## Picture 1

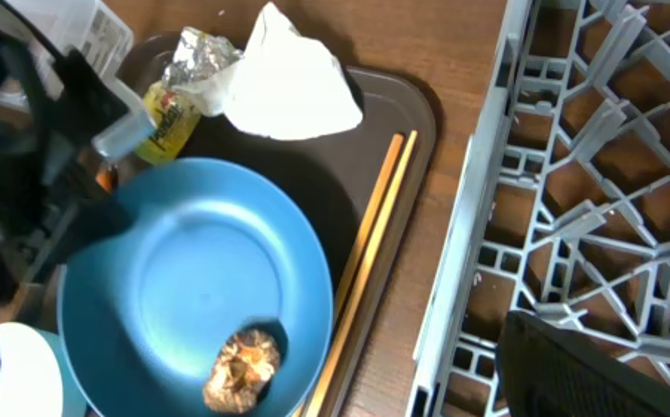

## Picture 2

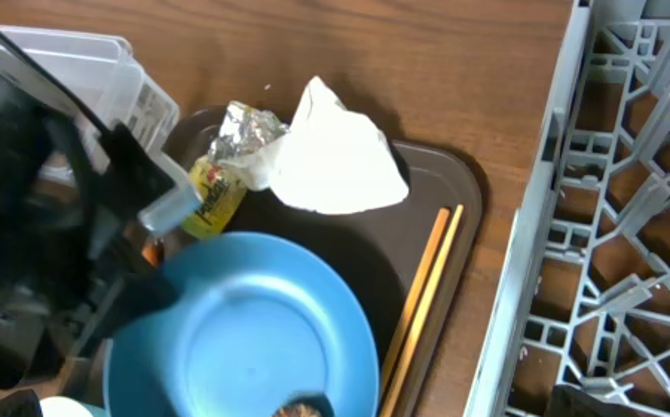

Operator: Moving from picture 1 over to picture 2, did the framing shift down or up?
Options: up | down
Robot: up
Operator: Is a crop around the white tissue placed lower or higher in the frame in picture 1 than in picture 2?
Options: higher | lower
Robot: higher
